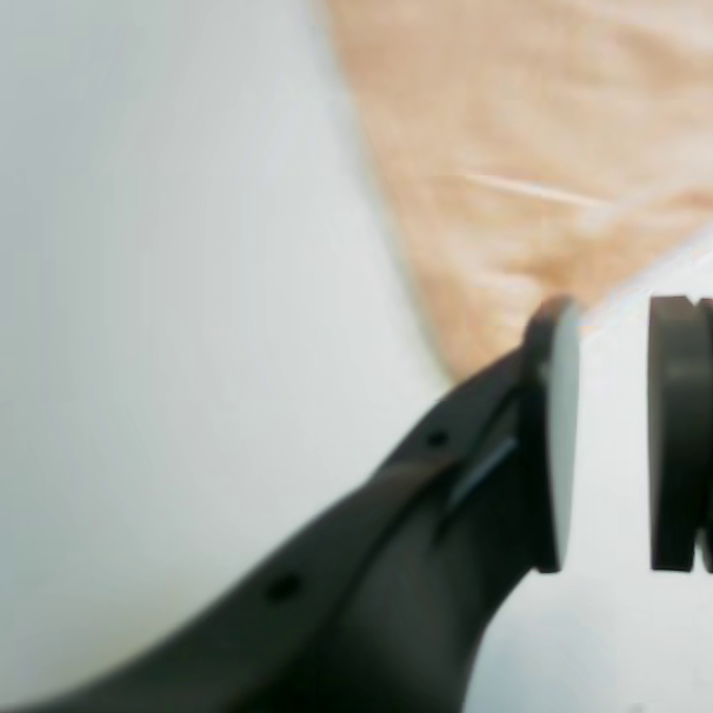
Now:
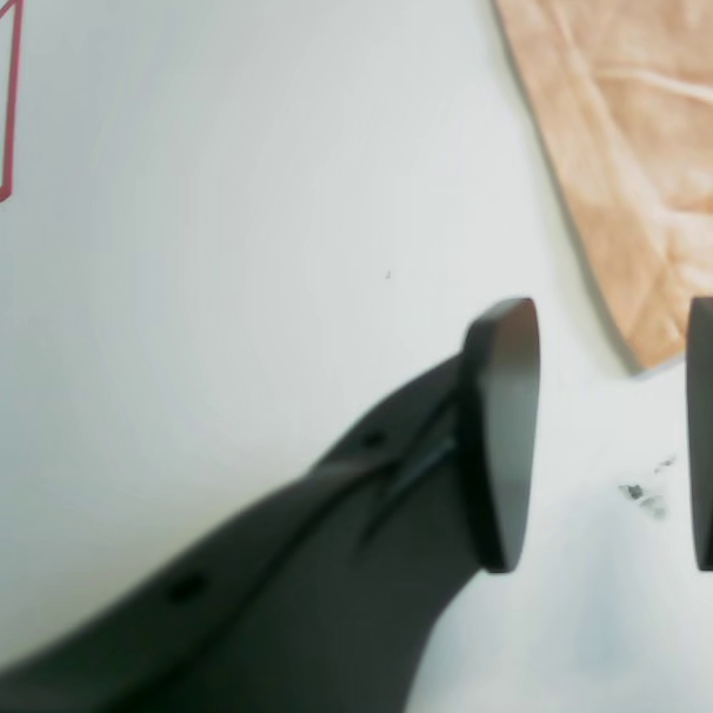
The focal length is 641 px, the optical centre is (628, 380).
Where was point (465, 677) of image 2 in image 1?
hidden
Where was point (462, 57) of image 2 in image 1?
[325, 164]
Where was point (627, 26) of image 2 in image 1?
[454, 138]
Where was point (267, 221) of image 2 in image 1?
[155, 308]
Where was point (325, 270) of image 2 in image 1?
[209, 345]
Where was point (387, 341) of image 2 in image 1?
[266, 400]
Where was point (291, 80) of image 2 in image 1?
[176, 187]
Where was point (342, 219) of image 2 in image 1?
[224, 301]
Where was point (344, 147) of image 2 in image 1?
[225, 241]
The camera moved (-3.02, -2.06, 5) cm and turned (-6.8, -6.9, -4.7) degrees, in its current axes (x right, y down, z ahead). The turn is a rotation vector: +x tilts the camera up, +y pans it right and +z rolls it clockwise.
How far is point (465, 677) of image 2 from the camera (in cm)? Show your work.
Match in image 1: hidden, so can't triangulate
Depth by eye ≈ 18.9 cm
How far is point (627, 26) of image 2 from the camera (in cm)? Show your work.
Match in image 1: (454, 138)
Lens distortion: small
With the camera's turn undone = (454, 138) rotated by (6.8, 6.9, 4.7) degrees = (551, 43)
Shift in x = 551 − 627 = -76 px
Pixels from centre = 551 − 628 = -77 px
Depth = (focal length × move right − pixels from centre × move ahead) ÷ shift = (641 × (-3.02) − (-77) × 5) ÷ (-76) = (-1935.82 − (-385)) ÷ (-76) = -1550.82 ÷ (-76) = 20.4 cm
